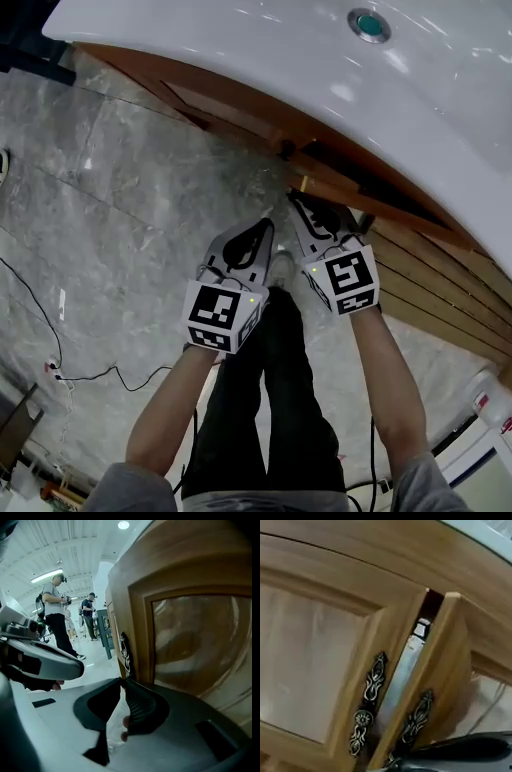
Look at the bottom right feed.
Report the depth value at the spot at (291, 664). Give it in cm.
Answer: 19.9
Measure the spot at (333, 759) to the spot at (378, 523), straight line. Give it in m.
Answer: 0.286
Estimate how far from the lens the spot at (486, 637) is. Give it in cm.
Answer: 19.3
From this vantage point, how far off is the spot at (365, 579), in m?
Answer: 0.182
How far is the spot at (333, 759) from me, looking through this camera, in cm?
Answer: 21.5
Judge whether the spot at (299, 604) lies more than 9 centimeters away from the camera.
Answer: Yes
